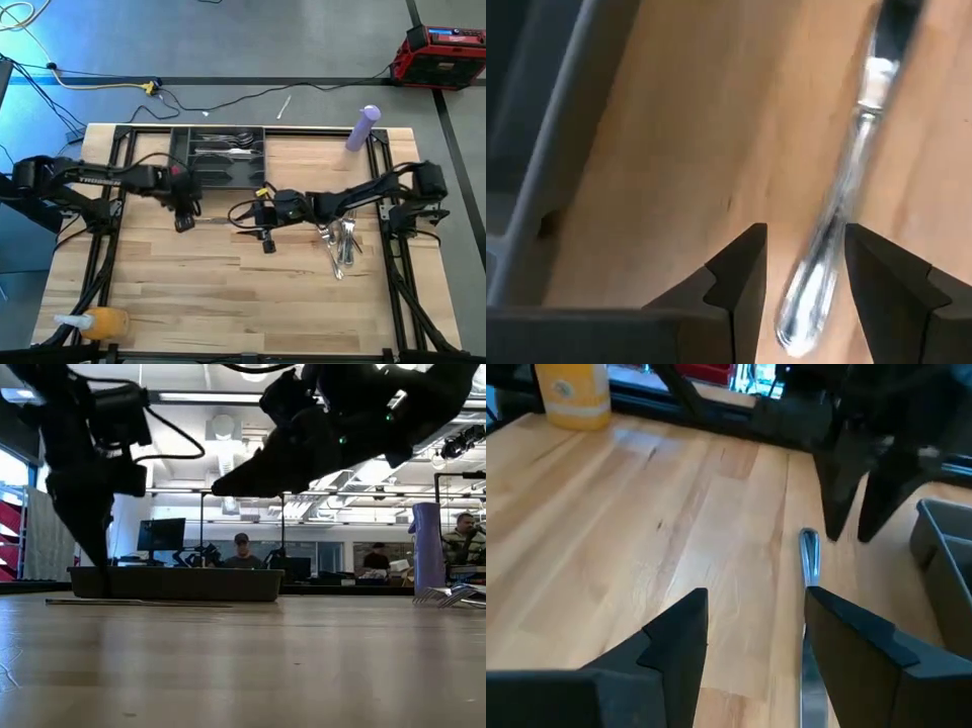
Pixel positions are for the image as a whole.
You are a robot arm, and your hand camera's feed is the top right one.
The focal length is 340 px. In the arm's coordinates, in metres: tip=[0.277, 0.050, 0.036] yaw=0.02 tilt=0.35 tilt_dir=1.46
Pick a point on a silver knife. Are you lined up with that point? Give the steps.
Silver knife: pixel (843, 188)
Going straight down, the gripper lands at: (796, 222)
Error right in the picture ≈ 0.021 m
Error up in the picture ≈ 0.015 m
Picture right, in the arm's axes = (cos(yaw), sin(yaw)) = (cos(0.02), sin(0.02)) = (1.000, 0.020)
Picture up, in the arm's axes = (-sin(yaw), cos(yaw)) = (-0.020, 1.000)
Move = error right × picture right + error up × picture up = 0.021 × (1.000, 0.020) + 0.015 × (-0.020, 1.000) = (0.021, 0.015) m
Target = tip + move = (0.277, 0.050) + (0.021, 0.015) = (0.298, 0.065) m
Distance to move = √(0.021² + 0.015²) = 0.026 m
Lined up (within 0.02 m)? 0.026 ≥ 0.02, so no
